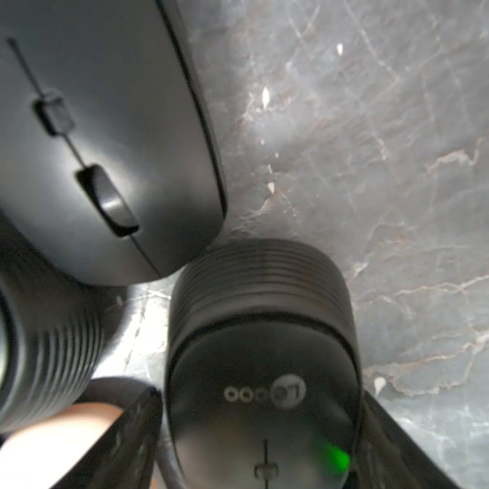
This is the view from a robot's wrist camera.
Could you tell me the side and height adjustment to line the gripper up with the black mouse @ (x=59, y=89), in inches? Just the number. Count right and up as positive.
(-1.5, +3.5)
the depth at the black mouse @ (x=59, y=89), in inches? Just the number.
2.1
